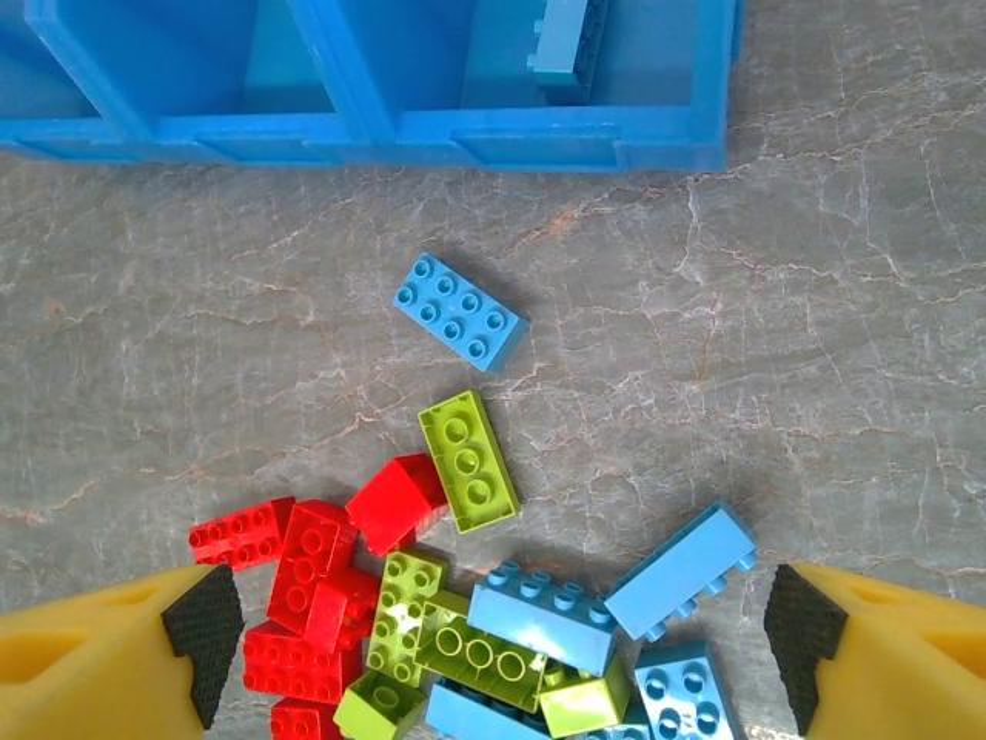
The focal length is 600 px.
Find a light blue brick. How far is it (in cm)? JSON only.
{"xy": [566, 625], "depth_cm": 25.5}
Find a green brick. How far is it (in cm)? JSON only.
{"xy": [456, 427], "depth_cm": 30.4}
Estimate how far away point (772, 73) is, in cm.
26.9
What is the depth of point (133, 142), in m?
0.333
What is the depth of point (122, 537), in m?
0.394
